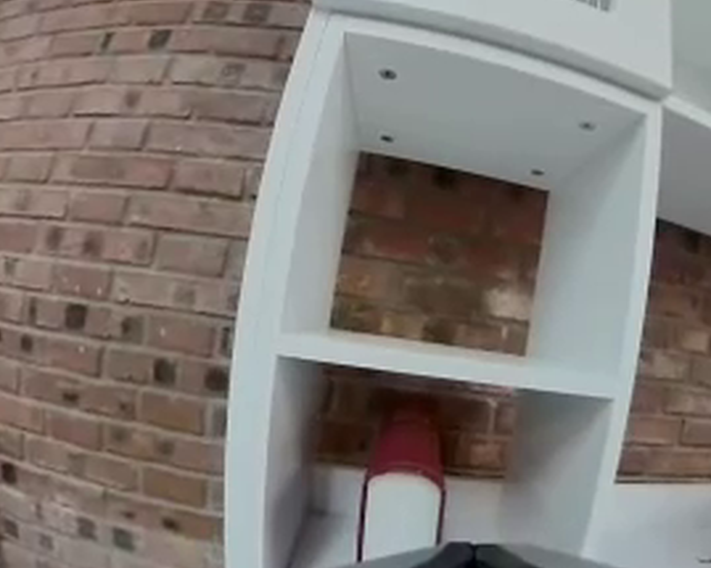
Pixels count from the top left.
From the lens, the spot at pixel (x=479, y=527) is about 45 centimetres away.
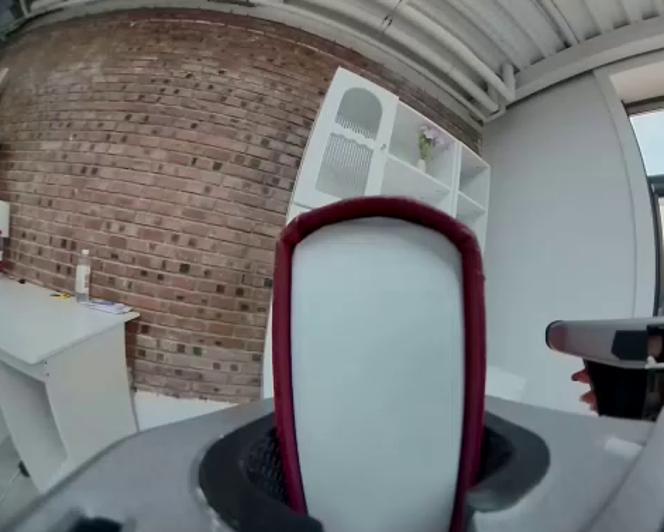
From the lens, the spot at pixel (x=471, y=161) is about 102 centimetres away.
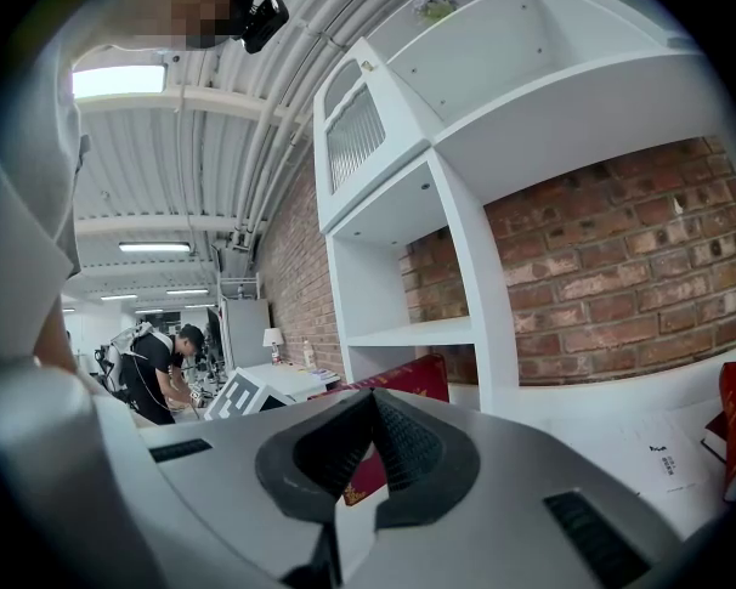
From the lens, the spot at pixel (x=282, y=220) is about 180 centimetres away.
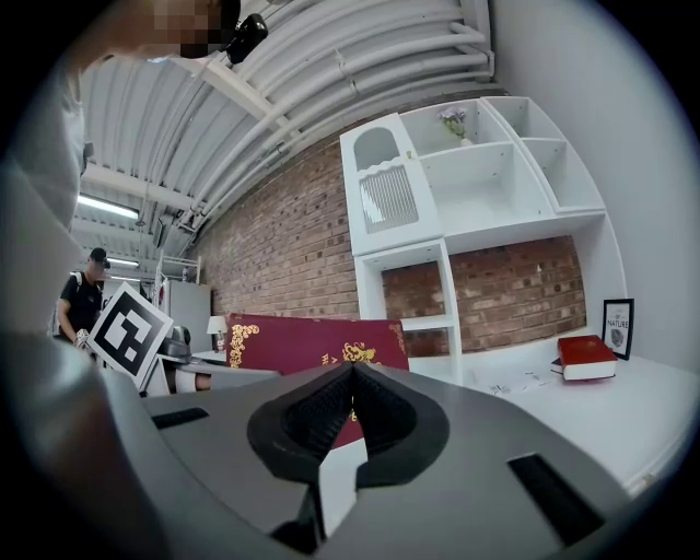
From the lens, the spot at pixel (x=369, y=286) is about 58 centimetres away.
